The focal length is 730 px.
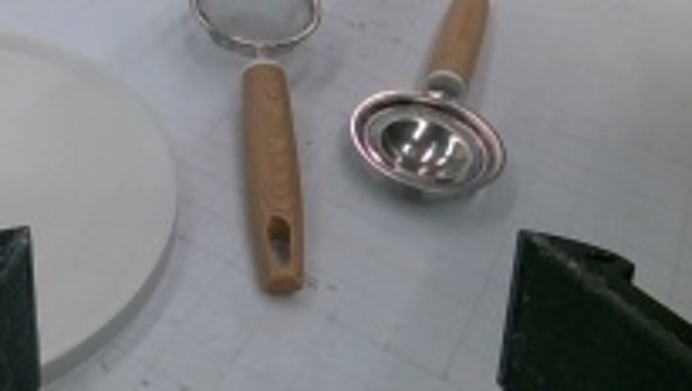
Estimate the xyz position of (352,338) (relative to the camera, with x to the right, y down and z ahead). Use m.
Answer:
(0.002, 0.056, 0.288)

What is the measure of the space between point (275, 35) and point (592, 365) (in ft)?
1.118

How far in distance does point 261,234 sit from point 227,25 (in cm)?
15.5

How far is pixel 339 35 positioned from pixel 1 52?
189 millimetres

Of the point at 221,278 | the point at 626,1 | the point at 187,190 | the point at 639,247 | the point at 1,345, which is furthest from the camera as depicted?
the point at 626,1

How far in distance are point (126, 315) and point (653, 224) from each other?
25.5cm

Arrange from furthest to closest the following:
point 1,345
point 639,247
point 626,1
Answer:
point 626,1 > point 639,247 > point 1,345

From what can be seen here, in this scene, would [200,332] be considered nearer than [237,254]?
Yes

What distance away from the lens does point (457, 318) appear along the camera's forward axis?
309 millimetres

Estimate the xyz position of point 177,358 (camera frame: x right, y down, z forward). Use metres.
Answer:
(-0.062, 0.060, 0.260)

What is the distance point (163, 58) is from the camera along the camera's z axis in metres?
0.382

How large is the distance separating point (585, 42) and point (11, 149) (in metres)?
0.350

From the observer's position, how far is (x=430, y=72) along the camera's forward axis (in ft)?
1.319

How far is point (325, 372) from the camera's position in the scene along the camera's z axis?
274mm

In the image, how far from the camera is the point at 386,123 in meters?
0.371

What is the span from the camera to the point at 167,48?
1.274 feet

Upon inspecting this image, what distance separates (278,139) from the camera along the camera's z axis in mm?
327

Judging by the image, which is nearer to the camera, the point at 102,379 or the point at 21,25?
the point at 102,379

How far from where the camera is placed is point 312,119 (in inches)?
14.75

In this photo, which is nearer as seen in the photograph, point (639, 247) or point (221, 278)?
point (221, 278)

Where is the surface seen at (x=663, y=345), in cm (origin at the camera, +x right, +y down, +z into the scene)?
(3.1, 1.5, 7.9)

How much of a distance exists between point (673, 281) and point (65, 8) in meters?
0.333

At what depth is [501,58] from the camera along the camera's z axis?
1.485 feet
